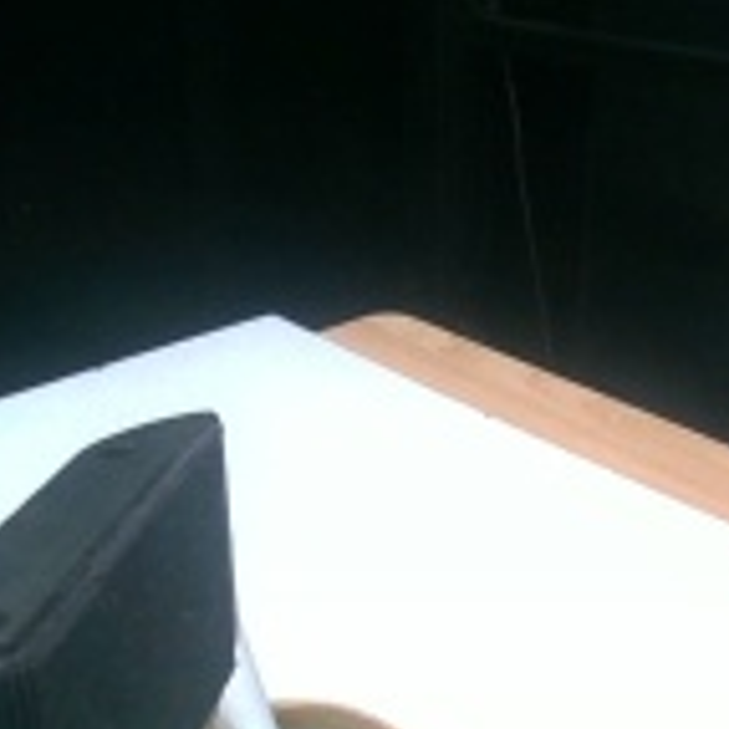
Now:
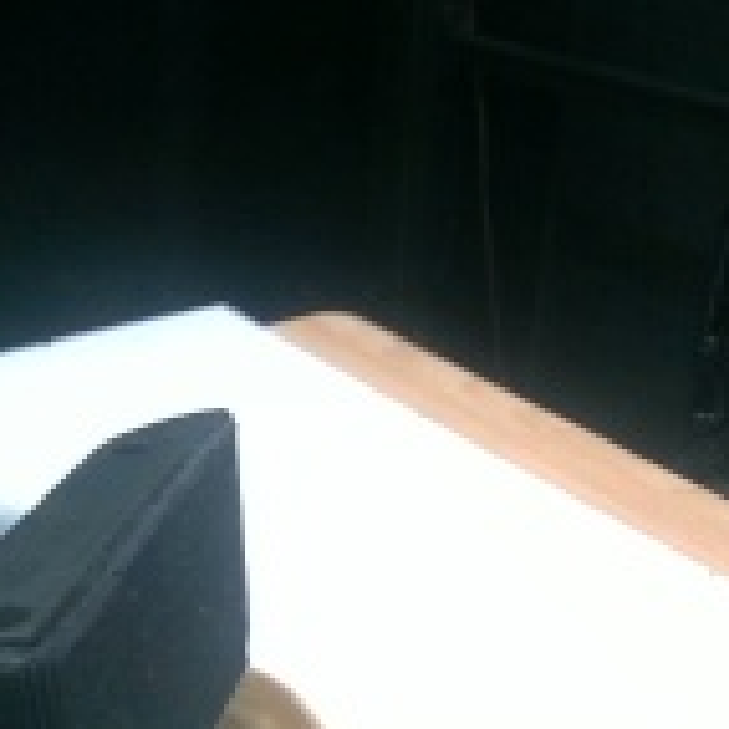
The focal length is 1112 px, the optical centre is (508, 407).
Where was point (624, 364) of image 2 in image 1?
[675, 340]
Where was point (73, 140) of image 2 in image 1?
[106, 156]
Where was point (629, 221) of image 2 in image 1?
[670, 194]
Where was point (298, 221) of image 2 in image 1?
[334, 220]
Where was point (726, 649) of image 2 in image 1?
out of view
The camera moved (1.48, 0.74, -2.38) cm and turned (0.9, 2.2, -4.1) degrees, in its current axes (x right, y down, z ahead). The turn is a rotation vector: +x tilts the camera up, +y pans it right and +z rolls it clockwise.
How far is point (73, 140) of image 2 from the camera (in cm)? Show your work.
In image 1: (106, 156)
Lens distortion: small
Corrected for the turn = (106, 156) rotated by (-0.9, -2.2, 4.1) degrees = (77, 141)
Disparity in x = 77 - 73 = 4 px, too small to triangulate
Estimated depth ≈ 135.1 cm
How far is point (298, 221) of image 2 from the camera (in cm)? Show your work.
In image 1: (334, 220)
Lens distortion: small
Corrected for the turn = (334, 220) rotated by (-0.9, -2.2, 4.1) degrees = (304, 223)
Disparity in x = 304 - 298 = 6 px, too small to triangulate
Estimated depth ≈ 162.4 cm
